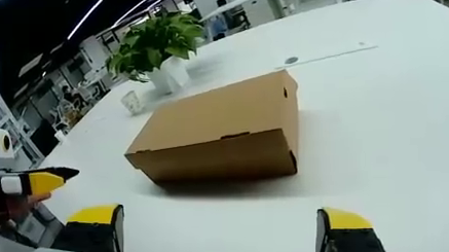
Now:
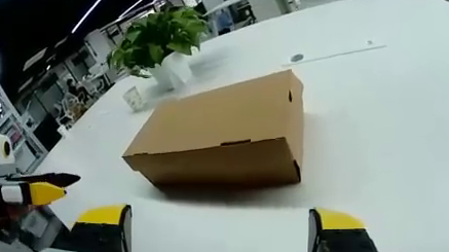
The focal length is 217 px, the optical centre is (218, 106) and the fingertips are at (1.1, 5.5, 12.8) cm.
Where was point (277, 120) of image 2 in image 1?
[274, 113]
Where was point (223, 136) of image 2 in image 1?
[222, 130]
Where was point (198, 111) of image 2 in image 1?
[198, 110]
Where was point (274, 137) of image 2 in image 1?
[272, 128]
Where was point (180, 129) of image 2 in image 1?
[180, 126]
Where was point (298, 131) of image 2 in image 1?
[294, 125]
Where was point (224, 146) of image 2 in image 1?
[223, 140]
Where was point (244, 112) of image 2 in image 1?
[241, 109]
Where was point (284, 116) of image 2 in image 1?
[280, 110]
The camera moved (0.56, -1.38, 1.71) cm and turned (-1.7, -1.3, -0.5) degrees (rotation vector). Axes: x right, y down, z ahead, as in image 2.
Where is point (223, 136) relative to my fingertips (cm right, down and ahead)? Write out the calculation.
In image 1: (222, 130)
Lens distortion: small
With the camera's turn undone = (222, 130) rotated by (1.7, 1.3, 0.5) degrees = (227, 124)
Parallax in y = 124 - 136 = -12 px
Pixels from centre = 124 - 106 = 18 px
Depth = (focal length · move down - pixels from centre · move ahead) / parallax = (217 · (-1.38) - 18 · 1.71) / (-12) = (-299.46 - 30.78) / (-12) = -330.24 / (-12) = 27.5 cm
Right of the camera = (x - centre x) · depth / focal length = (223 - 218) · 27.5 / 217 = 0.6 cm
Down from the camera = (y - centre y) · depth / focal length = (136 - 106) · 27.5 / 217 = 3.8 cm
Offset = (right, down, depth) - fingertips = (0.6, 3.8, 27.5) - (1.1, 5.5, 12.8) = (-0.5, -1.7, 14.7) cm
If I closed now, would that point be between the fingertips? no
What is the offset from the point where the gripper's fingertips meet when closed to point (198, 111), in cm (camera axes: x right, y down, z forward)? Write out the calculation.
In image 1: (198, 110)
Lens distortion: small
With the camera's turn undone = (198, 110) rotated by (1.7, 1.3, 0.5) degrees = (203, 103)
Parallax in y = 103 - 111 = -8 px, too small to triangulate
Depth by eye ≈ 36.3 cm
Right of the camera = (x - centre x) · depth / focal length = (198 - 218) · 36.3 / 217 = -3.3 cm
Down from the camera = (y - centre y) · depth / focal length = (111 - 106) · 36.3 / 217 = 0.8 cm
Offset = (right, down, depth) - fingertips = (-3.3, 0.8, 36.3) - (1.1, 5.5, 12.8) = (-4.4, -4.7, 23.5) cm
If I closed now, would that point be between the fingertips? no
